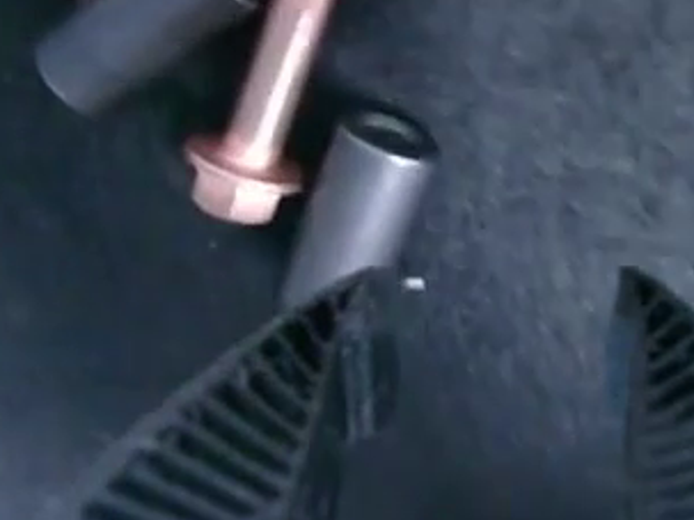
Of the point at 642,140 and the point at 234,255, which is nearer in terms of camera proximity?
the point at 642,140

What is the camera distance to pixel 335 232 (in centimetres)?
17.6

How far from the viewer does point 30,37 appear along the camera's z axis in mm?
190

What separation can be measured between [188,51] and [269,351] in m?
0.078

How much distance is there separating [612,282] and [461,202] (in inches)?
1.21

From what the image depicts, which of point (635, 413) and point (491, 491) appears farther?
point (491, 491)

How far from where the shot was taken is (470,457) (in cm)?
20.2

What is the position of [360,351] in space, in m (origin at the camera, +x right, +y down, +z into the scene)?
(0.002, 0.011, 0.125)

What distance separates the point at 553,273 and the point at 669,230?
0.88 inches

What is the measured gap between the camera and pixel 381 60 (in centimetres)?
17.7

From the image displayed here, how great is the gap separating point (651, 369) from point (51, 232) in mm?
130

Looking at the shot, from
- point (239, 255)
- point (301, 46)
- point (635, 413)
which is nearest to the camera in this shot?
point (635, 413)

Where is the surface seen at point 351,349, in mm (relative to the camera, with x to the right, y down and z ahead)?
(1, 10, 124)

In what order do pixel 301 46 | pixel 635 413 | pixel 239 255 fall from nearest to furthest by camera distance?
pixel 635 413 → pixel 301 46 → pixel 239 255

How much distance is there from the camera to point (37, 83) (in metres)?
0.193

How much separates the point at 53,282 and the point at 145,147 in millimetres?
35

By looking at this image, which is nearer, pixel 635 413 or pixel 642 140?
pixel 635 413

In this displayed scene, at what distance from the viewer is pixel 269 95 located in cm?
17.1

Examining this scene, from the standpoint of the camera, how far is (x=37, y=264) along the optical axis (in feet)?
0.681

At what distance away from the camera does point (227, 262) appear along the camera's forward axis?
0.650 feet

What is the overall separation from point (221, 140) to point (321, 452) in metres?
0.082

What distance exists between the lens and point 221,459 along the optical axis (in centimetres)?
10.3

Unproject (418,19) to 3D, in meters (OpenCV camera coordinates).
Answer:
(0.012, -0.041, 0.172)
